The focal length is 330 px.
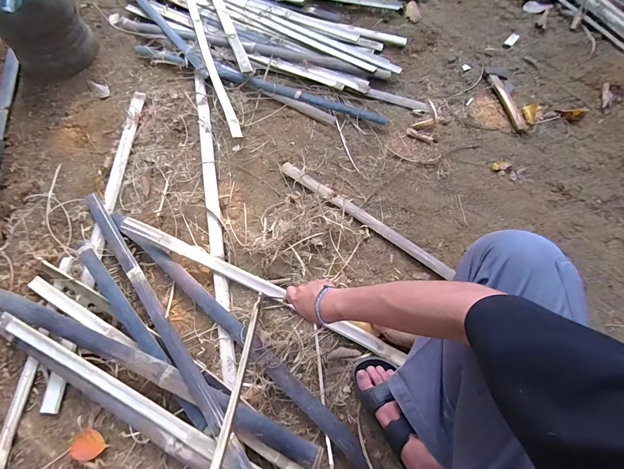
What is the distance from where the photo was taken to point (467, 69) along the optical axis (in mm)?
1097

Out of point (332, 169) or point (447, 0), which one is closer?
point (332, 169)

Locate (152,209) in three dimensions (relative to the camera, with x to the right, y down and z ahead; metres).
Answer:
(-0.437, -0.070, 0.878)

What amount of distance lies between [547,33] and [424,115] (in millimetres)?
662

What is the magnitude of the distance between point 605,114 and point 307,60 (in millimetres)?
964

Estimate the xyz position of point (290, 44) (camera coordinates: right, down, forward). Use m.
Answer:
(-0.076, -0.648, 1.079)

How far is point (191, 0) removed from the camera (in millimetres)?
1130

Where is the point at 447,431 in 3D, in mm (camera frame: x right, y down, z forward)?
(217, 316, 541)

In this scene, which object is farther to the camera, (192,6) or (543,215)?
(192,6)

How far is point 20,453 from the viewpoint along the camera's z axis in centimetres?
69.4

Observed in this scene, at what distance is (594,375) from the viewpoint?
232mm

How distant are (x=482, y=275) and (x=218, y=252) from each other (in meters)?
0.583

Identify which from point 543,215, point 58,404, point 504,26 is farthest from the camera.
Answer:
point 504,26

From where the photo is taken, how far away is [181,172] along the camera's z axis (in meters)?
0.917

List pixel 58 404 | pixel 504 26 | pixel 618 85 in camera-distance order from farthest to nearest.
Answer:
pixel 504 26 > pixel 618 85 > pixel 58 404

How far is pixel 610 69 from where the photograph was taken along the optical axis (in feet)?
3.586

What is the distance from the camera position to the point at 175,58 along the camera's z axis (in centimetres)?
104.7

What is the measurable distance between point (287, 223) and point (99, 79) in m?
0.842

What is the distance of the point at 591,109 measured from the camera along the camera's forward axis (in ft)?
3.391

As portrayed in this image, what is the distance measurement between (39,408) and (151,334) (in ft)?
0.982

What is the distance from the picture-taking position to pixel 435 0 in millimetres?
1248

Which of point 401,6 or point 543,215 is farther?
point 401,6

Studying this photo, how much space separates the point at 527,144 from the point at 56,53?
1.455 m
